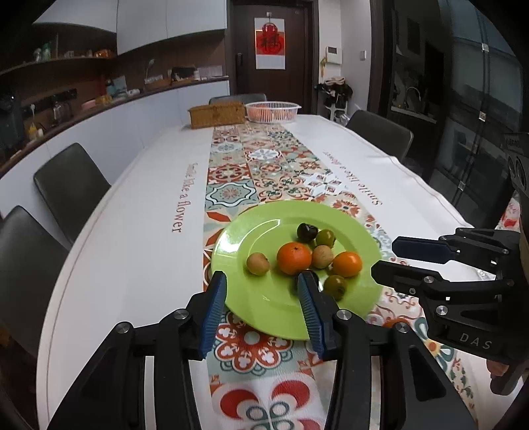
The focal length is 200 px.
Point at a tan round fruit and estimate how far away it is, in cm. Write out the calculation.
Location: (258, 263)
Endpoints: (248, 256), (266, 272)
Apparent span = √((266 − 248)² + (272 − 256)²) = 24 px
Real span ≈ 2.8 cm
Depth = focal length × real span / apparent span = 200 × 2.8 / 24 = 23.3 cm
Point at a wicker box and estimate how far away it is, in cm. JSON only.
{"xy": [217, 114], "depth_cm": 80.9}
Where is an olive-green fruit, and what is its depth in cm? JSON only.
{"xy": [335, 286], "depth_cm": 19.9}
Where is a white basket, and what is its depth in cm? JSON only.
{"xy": [273, 111], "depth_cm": 82.1}
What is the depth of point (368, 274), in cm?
22.1
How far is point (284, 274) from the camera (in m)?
0.242
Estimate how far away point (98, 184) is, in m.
0.756
